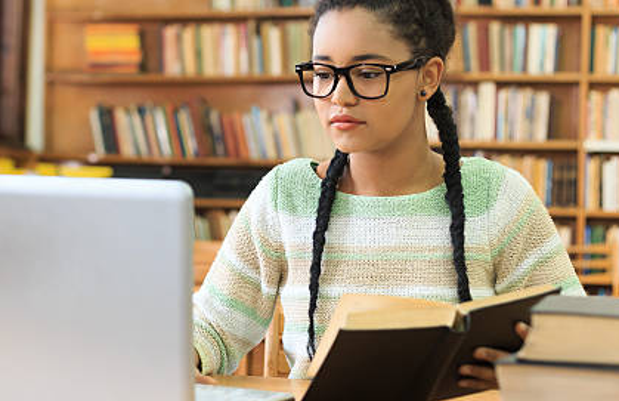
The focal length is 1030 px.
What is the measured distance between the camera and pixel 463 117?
4756mm

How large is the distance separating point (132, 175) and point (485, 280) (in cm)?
359

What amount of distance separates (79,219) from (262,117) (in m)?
4.01

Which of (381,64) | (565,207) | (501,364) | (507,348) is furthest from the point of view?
(565,207)

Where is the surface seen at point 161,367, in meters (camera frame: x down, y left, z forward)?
(0.15, 0.13, 0.91)

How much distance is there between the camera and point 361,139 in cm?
137

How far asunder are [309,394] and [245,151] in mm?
3881

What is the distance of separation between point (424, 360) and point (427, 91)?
0.54 metres

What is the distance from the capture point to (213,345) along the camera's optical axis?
1.45 metres

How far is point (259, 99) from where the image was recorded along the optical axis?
5.04 meters

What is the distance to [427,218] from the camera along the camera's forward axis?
1.50m

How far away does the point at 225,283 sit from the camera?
5.05ft

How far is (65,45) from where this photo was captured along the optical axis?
17.1 ft

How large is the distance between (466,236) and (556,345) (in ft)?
2.08

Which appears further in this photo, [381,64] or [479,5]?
[479,5]

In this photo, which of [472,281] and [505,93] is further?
[505,93]

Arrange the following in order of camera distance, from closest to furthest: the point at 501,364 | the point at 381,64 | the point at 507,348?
the point at 501,364
the point at 507,348
the point at 381,64

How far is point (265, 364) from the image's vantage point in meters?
1.81

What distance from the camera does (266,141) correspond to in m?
4.91

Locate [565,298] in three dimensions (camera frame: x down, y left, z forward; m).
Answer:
(0.09, -0.23, 0.94)

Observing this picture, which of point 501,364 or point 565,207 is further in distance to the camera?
point 565,207

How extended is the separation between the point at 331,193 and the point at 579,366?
0.70 meters

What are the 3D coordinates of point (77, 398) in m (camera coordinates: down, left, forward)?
(0.18, 0.22, 0.96)
